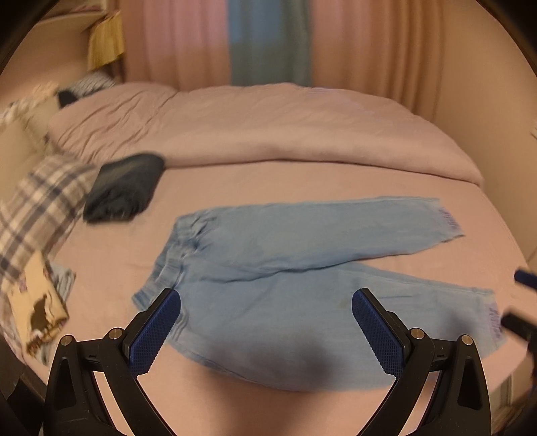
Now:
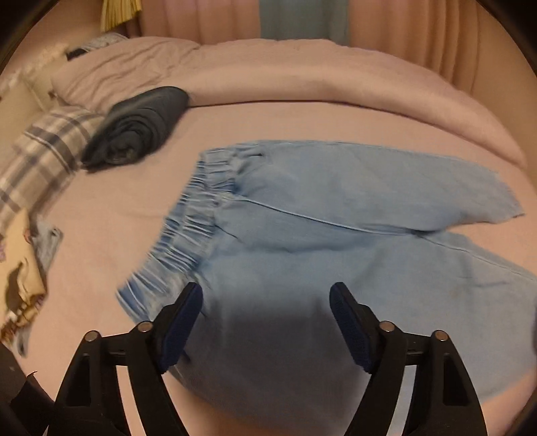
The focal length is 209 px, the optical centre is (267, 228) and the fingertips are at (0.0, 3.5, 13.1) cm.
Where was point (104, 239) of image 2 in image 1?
[111, 281]
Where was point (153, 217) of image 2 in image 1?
[145, 268]
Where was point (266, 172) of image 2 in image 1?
[215, 232]
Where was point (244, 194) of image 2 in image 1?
[200, 249]
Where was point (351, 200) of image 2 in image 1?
[269, 252]
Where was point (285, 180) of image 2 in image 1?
[228, 242]
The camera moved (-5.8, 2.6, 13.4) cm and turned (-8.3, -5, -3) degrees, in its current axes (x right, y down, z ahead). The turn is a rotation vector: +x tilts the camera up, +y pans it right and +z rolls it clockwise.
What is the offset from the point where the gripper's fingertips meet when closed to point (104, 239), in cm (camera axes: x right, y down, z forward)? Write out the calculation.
In image 1: (111, 281)
Lens distortion: too large to triangulate
Estimated depth ≈ 23.2 cm
Right of the camera ≈ -23.5 cm
Down from the camera ≈ 1.5 cm
Offset = (right, down, depth) − fingertips = (-23.5, 1.5, 23.2) − (0.0, 3.5, 13.1) = (-23.5, -2.0, 10.1) cm
If I closed now, would that point be between the fingertips? no
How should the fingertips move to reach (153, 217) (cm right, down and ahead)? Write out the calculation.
In image 1: (145, 268)
Lens distortion: too large to triangulate
Estimated depth ≈ 24.8 cm
Right of the camera ≈ -15.2 cm
Down from the camera ≈ -1.5 cm
Offset = (right, down, depth) − fingertips = (-15.2, -1.5, 24.8) − (0.0, 3.5, 13.1) = (-15.2, -5.0, 11.7) cm
If I closed now, would that point be between the fingertips? no
